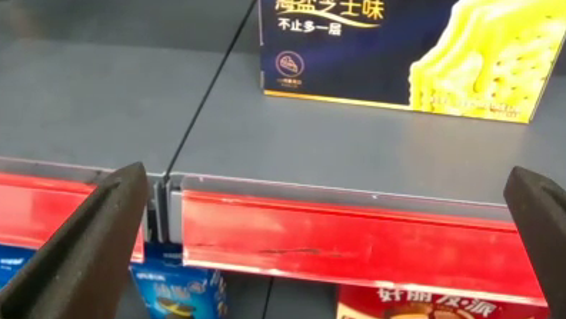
Camera distance of the dark-blue cracker box at (x=428, y=23), in mm? Reply in plain English.
=> Estimated at 255 mm.
Report the depth value at the surface at (x=250, y=13). (in mm) Reply in plain English.
=> Depth: 412 mm.
What distance separates the surface at (x=469, y=208) from the camera, in mm? Reply in plain English.
=> It's about 225 mm away.
Camera-to-surface at (x=85, y=133) range, in mm? Reply in plain English.
=> Depth: 277 mm.
In this image, is the surface at (x=325, y=36) over 500 mm away from the camera? Return a boolean.
=> false
What distance separates the surface at (x=540, y=158) from the camera, in mm? Reply in plain English.
=> Somewhere near 251 mm.
I want to know how far the surface at (x=322, y=112) is from the camera. (in mm) Reply in plain English.
=> Somewhere near 289 mm.
